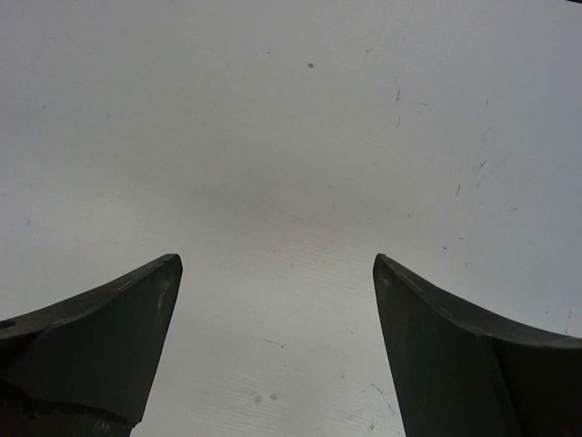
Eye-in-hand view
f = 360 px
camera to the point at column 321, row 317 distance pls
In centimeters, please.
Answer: 36.8 centimeters.
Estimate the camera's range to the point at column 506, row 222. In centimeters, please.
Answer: 38.8 centimeters.
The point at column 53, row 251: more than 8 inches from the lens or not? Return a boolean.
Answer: True
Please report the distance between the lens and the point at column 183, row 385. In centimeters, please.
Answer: 35.5 centimeters.
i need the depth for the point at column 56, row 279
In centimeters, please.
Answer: 38.2 centimeters.
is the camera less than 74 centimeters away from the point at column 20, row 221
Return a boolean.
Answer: True
